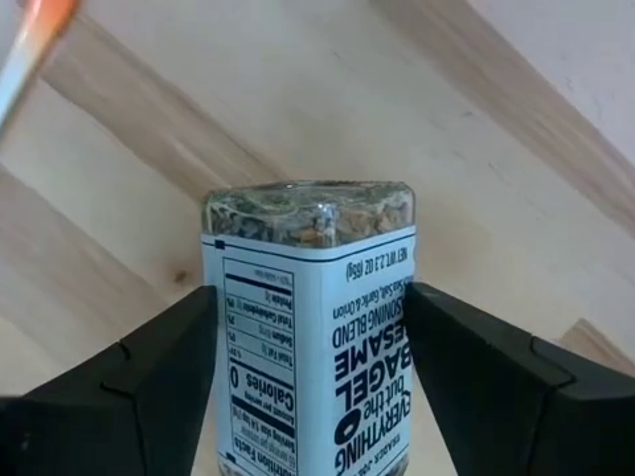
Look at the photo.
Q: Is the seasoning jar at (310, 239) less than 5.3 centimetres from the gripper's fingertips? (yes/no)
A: yes
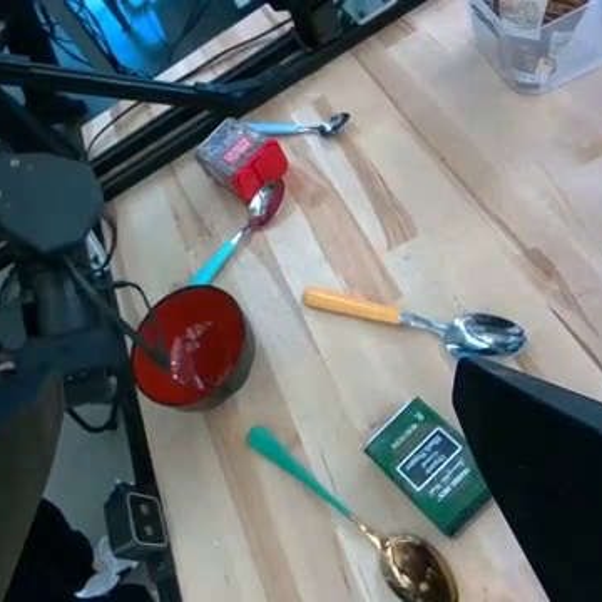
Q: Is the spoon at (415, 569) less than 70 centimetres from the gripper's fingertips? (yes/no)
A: yes
